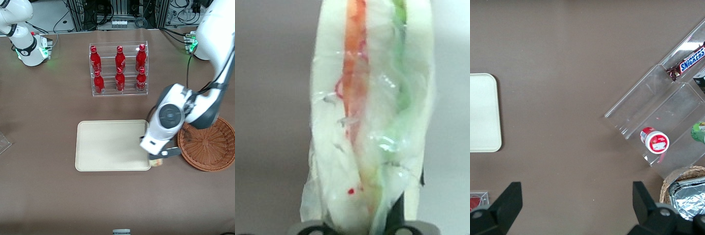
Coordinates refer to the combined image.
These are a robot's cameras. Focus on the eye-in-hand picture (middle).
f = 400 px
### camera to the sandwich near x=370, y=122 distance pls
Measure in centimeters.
14 centimeters or so.

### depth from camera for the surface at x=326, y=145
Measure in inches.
Looks like 5 inches.

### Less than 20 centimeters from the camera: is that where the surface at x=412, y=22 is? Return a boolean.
true

